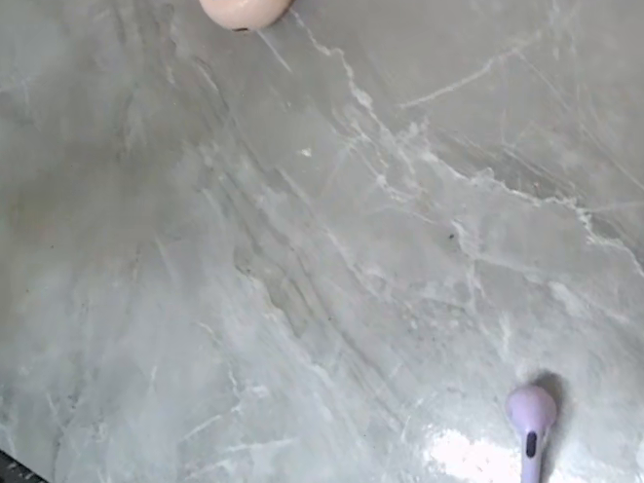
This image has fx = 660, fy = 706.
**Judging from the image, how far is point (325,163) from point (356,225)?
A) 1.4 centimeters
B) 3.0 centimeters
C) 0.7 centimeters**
B

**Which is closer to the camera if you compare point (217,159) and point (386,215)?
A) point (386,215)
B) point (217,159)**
A

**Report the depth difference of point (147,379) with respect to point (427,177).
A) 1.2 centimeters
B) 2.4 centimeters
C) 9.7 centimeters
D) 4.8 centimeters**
C

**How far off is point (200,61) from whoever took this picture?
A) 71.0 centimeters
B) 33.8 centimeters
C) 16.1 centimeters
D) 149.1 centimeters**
B

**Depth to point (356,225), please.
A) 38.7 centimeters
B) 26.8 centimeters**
B

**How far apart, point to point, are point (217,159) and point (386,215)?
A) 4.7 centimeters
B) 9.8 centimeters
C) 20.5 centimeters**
B

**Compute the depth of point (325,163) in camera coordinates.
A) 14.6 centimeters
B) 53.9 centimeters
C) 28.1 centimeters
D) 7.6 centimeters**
C

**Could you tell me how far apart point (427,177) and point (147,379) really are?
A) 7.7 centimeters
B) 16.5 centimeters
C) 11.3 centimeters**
B

